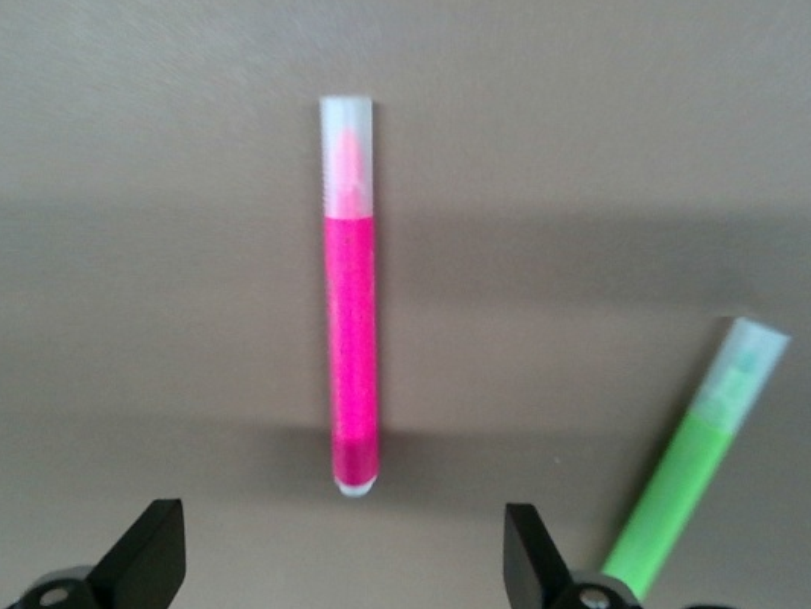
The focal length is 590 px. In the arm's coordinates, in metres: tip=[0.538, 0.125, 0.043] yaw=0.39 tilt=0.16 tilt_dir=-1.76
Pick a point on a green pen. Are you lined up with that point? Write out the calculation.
Green pen: at (685, 474)
Where the gripper would land: (366, 450)
Gap right in the picture ~ 0.108 m
Gap up in the picture ~ -0.006 m
Picture right, in the arm's axes = (cos(yaw), sin(yaw)) = (cos(0.39), sin(0.39)) = (0.925, 0.380)
Picture up, in the arm's axes = (-sin(yaw), cos(yaw)) = (-0.380, 0.925)
Move = gap right * picture right + gap up * picture up = 0.108 * (0.925, 0.380) + (-0.006) * (-0.380, 0.925) = (0.102, 0.035) m
Target = tip + move = (0.538, 0.125) + (0.102, 0.035) = (0.640, 0.160) m
Length of the move = sqrt(0.102**2 + 0.035**2) = 0.108 m
Lined up (within 0.02 m)? 0.108 >= 0.02, so no
